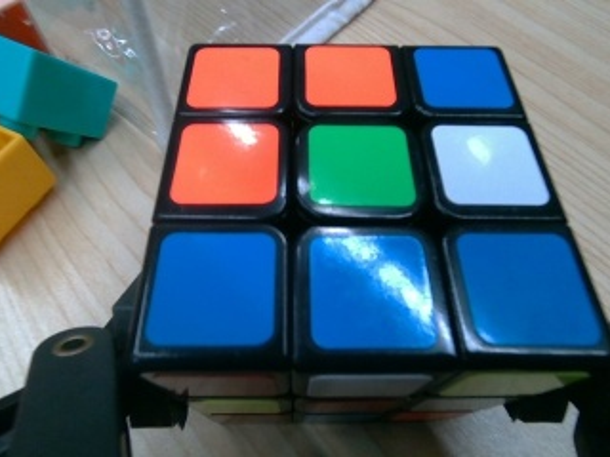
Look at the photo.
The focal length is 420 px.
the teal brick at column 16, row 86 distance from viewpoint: 103 millimetres
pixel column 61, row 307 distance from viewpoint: 105 millimetres
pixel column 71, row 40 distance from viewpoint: 158 millimetres
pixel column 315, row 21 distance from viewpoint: 165 millimetres
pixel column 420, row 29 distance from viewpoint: 166 millimetres
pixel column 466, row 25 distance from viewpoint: 168 millimetres
